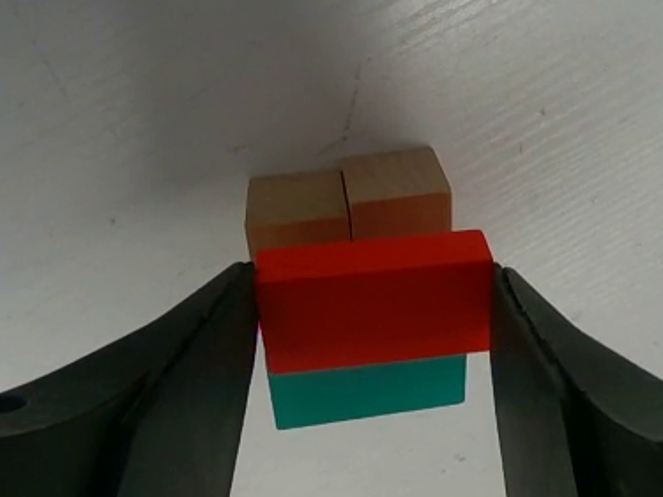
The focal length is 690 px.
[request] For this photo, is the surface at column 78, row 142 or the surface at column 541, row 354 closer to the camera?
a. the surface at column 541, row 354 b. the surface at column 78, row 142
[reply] a.
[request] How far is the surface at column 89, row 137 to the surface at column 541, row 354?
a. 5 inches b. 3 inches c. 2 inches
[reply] a.
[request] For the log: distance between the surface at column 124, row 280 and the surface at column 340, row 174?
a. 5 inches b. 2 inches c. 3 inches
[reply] c.
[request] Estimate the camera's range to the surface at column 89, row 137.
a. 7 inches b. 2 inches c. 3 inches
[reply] a.
